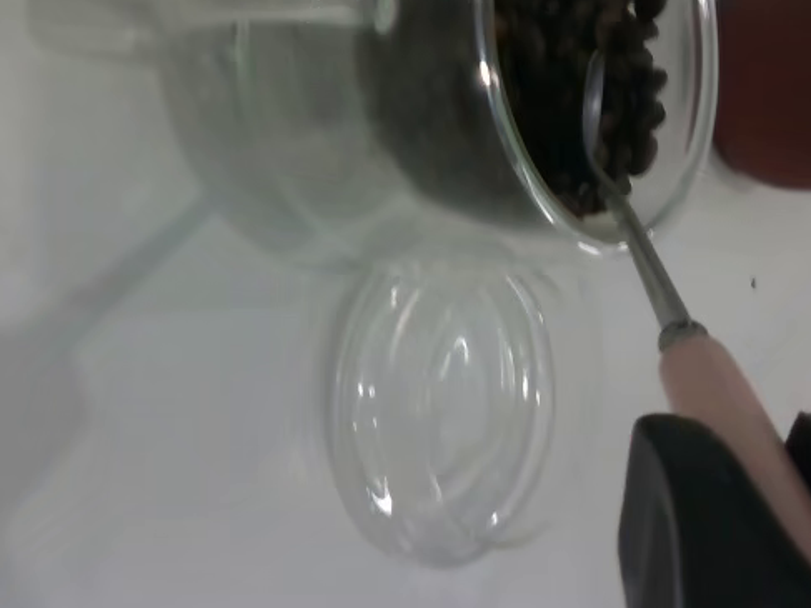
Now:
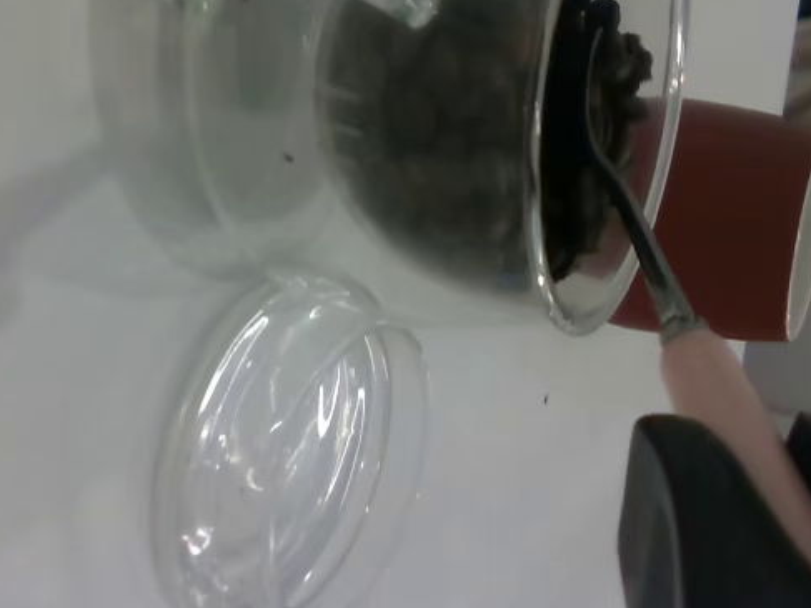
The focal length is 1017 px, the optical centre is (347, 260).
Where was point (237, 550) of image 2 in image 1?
[426, 490]
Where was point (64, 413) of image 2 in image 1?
[230, 409]
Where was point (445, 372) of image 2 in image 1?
[604, 289]
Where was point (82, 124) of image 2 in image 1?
[177, 177]
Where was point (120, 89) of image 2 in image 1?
[201, 139]
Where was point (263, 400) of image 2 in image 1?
[413, 358]
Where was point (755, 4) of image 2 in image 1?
out of view
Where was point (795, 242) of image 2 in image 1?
out of view
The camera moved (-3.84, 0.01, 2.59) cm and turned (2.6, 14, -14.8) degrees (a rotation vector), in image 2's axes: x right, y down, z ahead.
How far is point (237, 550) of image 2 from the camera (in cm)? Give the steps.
Same point in image 1: (426, 490)
Lens distortion: small
Without the rotation = (426, 490) rotated by (-2.6, -14, 14.8) degrees = (108, 524)
Parallax in x = 108 - 237 = -129 px
Pixels from centre = 108 - 347 = -239 px
Depth = (focal length * move right - pixels from centre * move ahead) / parallax = (1017 * (-3.84) - (-239) * 2.59) / (-129) = (-3905.28 - (-619.01)) / (-129) = -3286.27 / (-129) = 25.5 cm
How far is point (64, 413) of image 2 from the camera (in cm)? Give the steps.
Same point in image 1: (230, 409)
Lens distortion: small
Without the rotation = (230, 409) rotated by (-2.6, -14, 14.8) degrees = (-78, 396)
Parallax in x = -78 - 64 = -142 px
Pixels from centre = -78 - 347 = -425 px
Depth = (focal length * move right - pixels from centre * move ahead) / parallax = (1017 * (-3.84) - (-425) * 2.59) / (-142) = (-3905.28 - (-1100.75)) / (-142) = -2804.53 / (-142) = 19.8 cm
